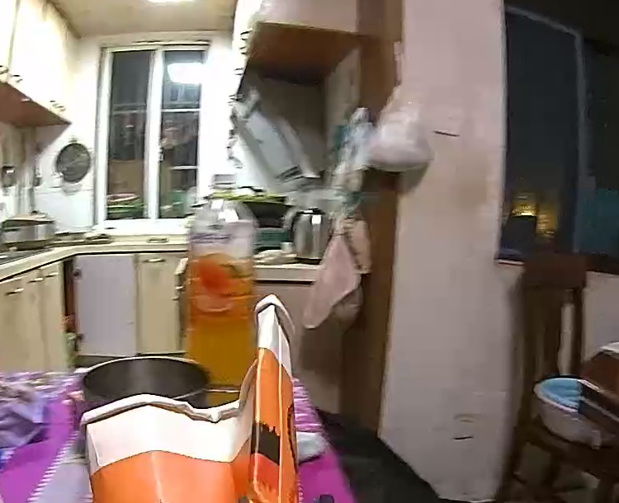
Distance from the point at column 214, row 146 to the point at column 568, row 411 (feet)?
About 10.0ft

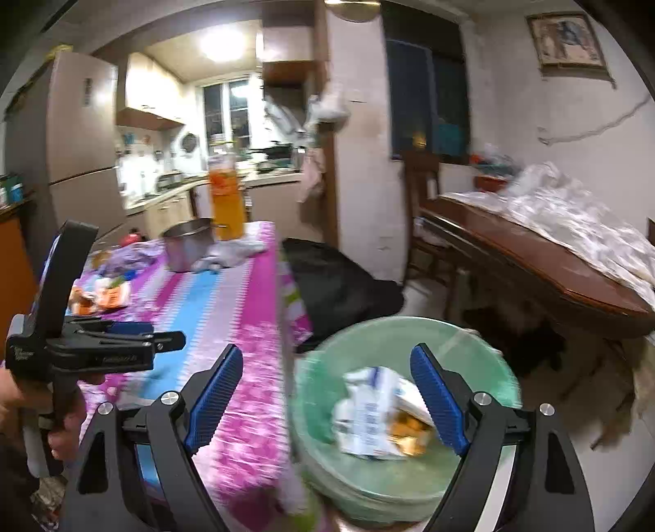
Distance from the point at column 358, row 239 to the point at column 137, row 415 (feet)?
About 5.5ft

